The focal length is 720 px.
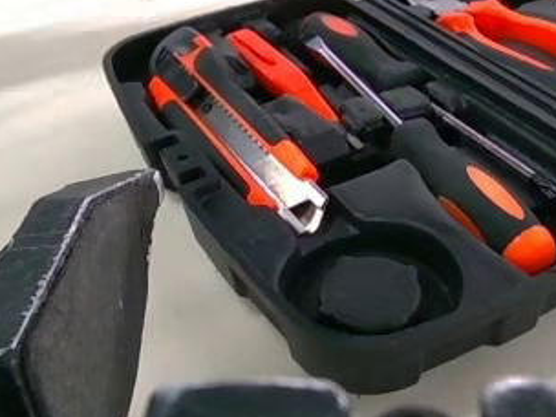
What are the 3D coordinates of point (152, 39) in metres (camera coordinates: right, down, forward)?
(-0.064, -0.087, 0.371)

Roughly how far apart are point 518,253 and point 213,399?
0.198 m

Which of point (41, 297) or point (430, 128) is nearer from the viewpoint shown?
point (41, 297)

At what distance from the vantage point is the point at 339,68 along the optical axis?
0.330 m

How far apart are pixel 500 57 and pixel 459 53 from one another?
0.018 metres

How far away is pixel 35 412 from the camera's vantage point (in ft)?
0.207

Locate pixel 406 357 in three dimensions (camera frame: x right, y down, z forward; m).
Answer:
(0.036, 0.041, 0.201)

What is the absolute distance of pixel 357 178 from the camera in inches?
11.54

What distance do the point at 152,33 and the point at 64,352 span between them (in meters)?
0.323

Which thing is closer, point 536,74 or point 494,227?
point 494,227

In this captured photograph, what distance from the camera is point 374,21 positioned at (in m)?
0.368

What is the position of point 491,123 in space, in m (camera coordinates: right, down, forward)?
(0.089, -0.036, 0.293)

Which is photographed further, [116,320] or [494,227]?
[494,227]

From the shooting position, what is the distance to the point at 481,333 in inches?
8.31

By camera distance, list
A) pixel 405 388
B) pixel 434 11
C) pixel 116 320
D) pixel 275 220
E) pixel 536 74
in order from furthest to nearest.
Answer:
pixel 434 11 > pixel 536 74 > pixel 275 220 > pixel 405 388 > pixel 116 320

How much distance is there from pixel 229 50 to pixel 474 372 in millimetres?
204

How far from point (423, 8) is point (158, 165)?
0.575 feet

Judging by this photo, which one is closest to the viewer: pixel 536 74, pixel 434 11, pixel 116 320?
pixel 116 320

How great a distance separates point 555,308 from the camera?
0.228 meters

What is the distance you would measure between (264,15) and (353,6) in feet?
0.161

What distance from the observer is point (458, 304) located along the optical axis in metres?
0.217

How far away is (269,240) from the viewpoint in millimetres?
249

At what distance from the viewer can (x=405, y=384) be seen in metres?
0.209
